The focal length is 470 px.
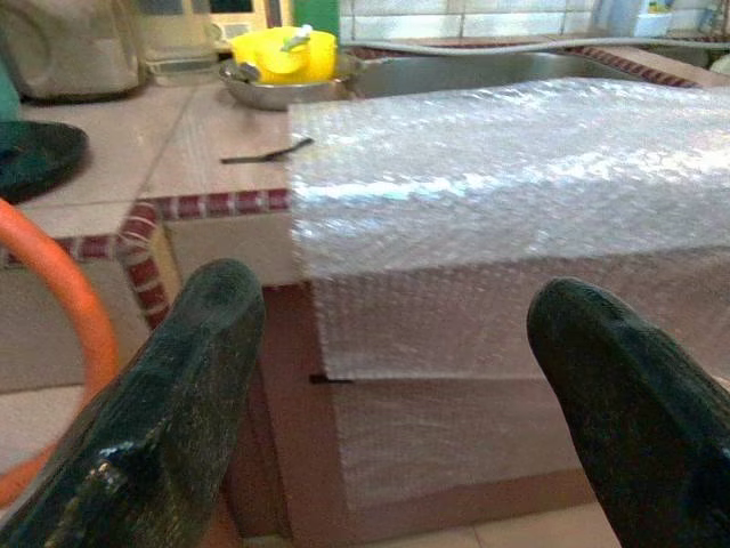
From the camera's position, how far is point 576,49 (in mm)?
743

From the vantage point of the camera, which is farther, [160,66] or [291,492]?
[291,492]

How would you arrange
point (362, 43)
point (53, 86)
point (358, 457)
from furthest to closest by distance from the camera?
point (362, 43)
point (358, 457)
point (53, 86)

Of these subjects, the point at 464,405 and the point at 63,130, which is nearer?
the point at 63,130

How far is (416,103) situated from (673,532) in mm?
410

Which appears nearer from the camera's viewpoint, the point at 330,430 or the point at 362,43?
the point at 330,430

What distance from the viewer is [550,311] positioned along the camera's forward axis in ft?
0.313

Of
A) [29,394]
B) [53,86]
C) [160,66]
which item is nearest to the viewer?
[29,394]

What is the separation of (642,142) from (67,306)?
0.392m

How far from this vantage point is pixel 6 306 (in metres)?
0.286

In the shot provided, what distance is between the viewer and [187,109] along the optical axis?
47.4 cm

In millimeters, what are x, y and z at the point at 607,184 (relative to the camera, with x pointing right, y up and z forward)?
(168, 63, 322)

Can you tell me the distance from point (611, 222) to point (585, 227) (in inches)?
0.82

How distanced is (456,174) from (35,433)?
0.321m

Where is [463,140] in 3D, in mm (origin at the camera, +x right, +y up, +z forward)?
(73, 101, 350)

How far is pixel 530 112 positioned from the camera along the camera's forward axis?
0.392 m

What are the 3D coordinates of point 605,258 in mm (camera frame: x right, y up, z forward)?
(179, 12, 345)

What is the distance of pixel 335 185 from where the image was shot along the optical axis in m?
0.304

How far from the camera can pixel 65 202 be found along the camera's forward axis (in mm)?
314

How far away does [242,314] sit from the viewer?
0.085 metres

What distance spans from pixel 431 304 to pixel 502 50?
0.559 metres

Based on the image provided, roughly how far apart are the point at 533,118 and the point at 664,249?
146 mm

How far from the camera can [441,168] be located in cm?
31.7
